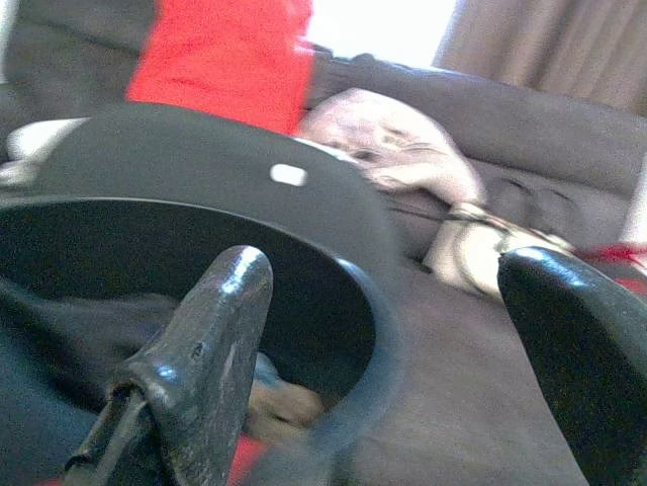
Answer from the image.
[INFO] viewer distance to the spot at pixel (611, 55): 1.228m
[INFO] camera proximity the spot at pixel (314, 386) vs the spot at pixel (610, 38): the spot at pixel (314, 386)
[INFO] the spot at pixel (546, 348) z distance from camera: 0.083m
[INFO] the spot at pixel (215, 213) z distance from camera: 0.404m
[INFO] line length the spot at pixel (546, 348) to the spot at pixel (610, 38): 1.519m
